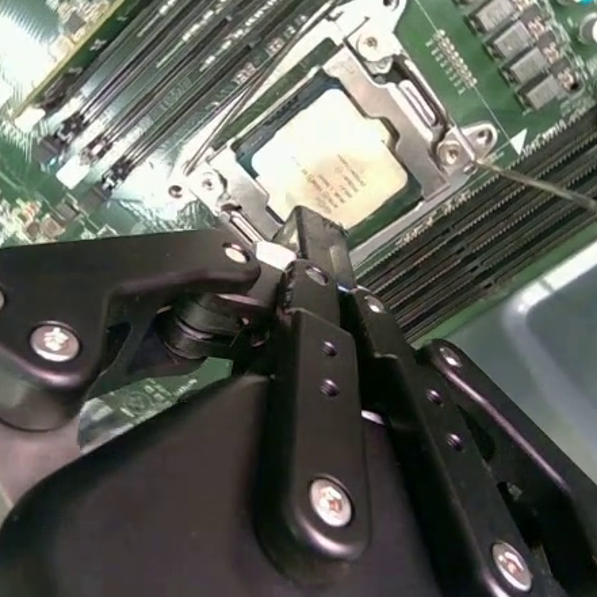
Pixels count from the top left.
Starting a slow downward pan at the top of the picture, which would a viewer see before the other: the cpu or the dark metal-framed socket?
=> The dark metal-framed socket
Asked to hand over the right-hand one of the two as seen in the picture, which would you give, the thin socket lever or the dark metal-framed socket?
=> The thin socket lever
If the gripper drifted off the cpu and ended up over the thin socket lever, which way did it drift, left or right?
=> Right
